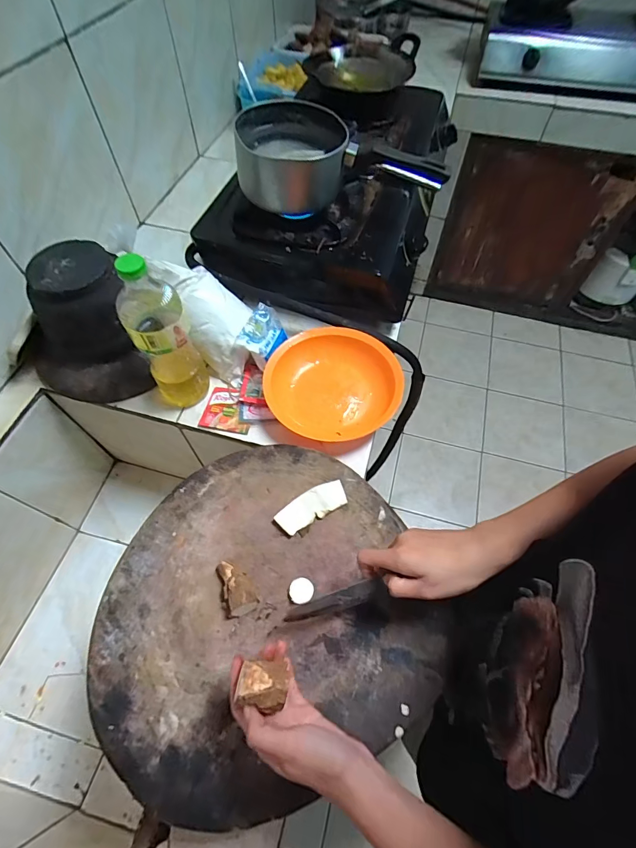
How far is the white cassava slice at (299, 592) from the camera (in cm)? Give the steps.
Endpoints: (301, 577), (301, 604)
Actual span ≈ 3.0 cm
Span in the image = 604 − 577 = 27 px
Focal length ≈ 390 px
Distance from the camera = focal length × actual span ÷ span in the image = 390 × 3.0 ÷ 27 = 43.3 cm
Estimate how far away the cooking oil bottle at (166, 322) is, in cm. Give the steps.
Endpoints: (122, 253), (197, 404)
Actual span ≈ 22.3 cm
Span in the image = √((197 − 122)² + (404 − 253)²) = 169 px
Distance from the camera = focal length × actual span ÷ span in the image = 390 × 22.3 ÷ 169 = 51.5 cm
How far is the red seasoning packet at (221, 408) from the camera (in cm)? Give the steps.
Endpoints: (198, 424), (250, 425)
Actual span ≈ 8.1 cm
Span in the image = √((250 − 198)² + (425 − 424)²) = 52 px
Distance from the camera = focal length × actual span ÷ span in the image = 390 × 8.1 ÷ 52 = 60.8 cm
